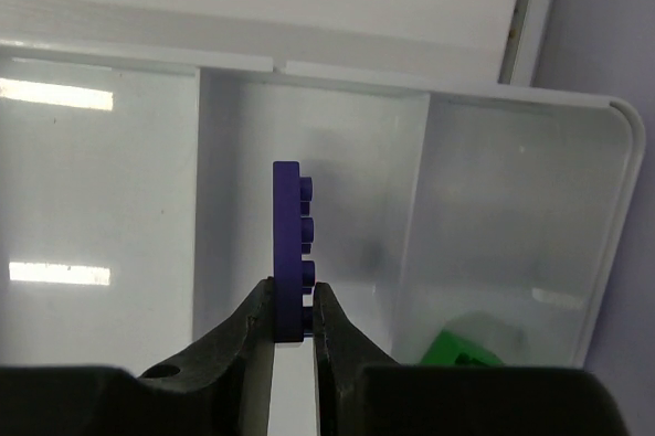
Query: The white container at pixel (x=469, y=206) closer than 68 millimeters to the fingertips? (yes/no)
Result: No
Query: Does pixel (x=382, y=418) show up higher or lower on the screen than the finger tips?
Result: Lower
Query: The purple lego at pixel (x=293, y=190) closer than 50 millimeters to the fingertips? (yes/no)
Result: Yes
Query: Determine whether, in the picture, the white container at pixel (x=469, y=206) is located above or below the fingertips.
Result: Above
